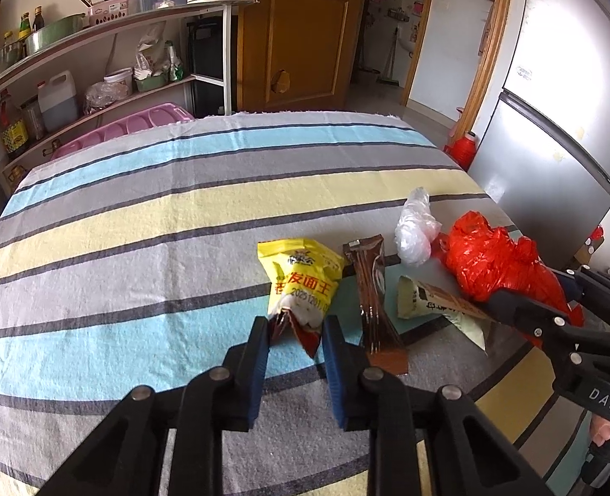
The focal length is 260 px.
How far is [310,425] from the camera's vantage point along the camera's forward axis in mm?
97

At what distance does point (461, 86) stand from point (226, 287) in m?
2.555

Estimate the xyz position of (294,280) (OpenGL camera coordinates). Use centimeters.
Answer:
(-0.5, -1.5, -11.9)

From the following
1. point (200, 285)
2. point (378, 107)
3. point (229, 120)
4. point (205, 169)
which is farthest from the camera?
point (378, 107)

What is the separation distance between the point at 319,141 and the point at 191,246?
18.2 centimetres

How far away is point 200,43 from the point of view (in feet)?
2.650

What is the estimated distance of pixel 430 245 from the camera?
16.0 cm

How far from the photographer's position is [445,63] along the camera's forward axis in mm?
1650

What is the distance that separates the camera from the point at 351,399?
6.8cm

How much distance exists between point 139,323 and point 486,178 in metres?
0.898

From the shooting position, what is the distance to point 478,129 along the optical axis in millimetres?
966

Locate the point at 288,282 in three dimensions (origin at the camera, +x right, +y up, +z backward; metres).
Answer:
(-0.008, -0.016, -0.119)

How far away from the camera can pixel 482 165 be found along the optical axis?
65.2cm

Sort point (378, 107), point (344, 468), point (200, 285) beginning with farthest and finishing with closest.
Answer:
point (378, 107) → point (200, 285) → point (344, 468)

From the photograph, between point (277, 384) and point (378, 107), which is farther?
point (378, 107)

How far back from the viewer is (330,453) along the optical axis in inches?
3.51

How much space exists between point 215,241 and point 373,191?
5.33 inches

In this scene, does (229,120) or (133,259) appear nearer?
(133,259)

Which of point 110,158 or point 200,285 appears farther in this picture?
point 110,158

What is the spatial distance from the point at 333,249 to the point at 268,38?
3.733ft

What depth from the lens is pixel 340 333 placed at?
102 mm

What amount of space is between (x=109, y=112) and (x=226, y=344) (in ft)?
3.685

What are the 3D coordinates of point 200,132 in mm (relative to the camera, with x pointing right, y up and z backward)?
(-115, 130, -257)
